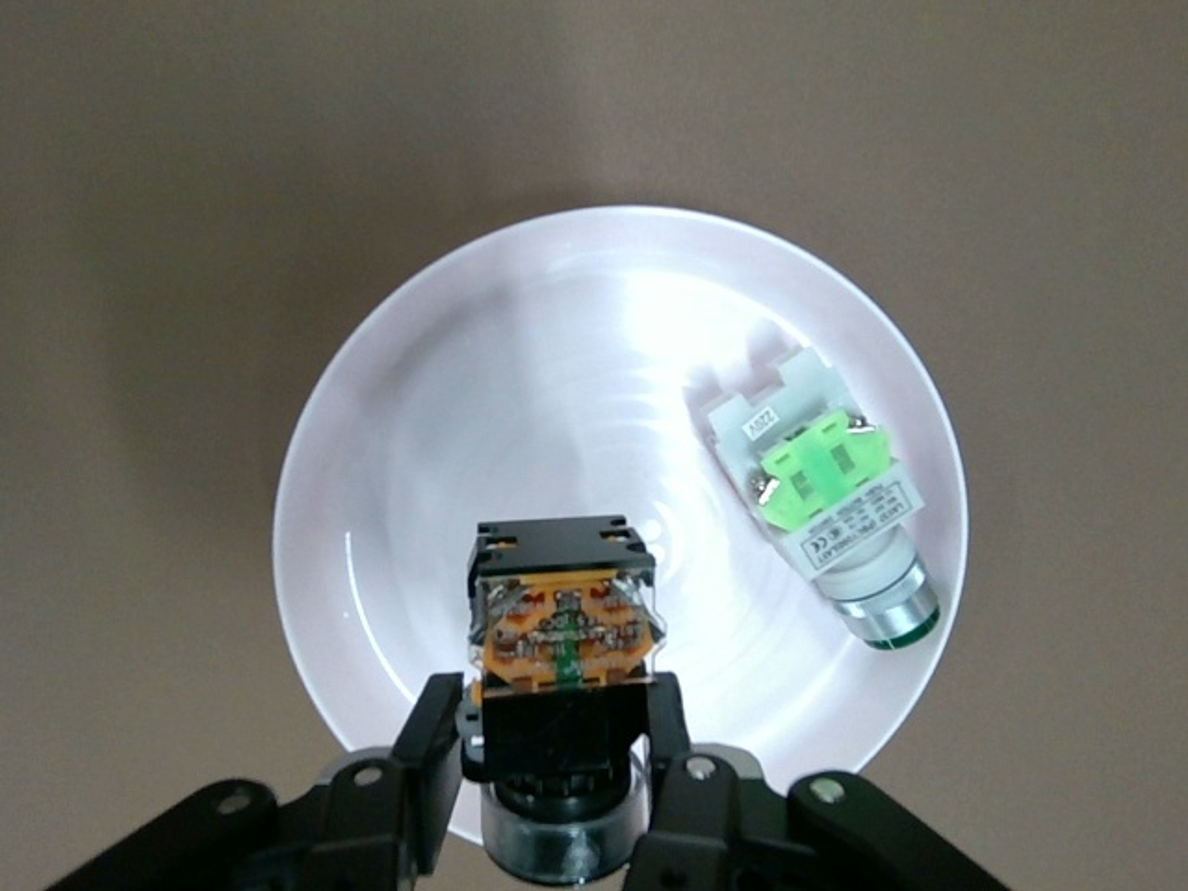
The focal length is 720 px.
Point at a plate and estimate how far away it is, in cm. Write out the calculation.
Position in the image: (533, 379)
Edges: (286, 458), (968, 520)
Apparent span = sqrt((968 - 286)^2 + (520 - 458)^2) = 685 px
Physical span ≈ 17.9 cm
Distance = focal length * physical span / apparent span = 720 * 17.9 / 685 = 18.8 cm
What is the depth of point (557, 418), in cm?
19.6
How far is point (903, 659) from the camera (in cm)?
20.5
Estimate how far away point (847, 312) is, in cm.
18.3
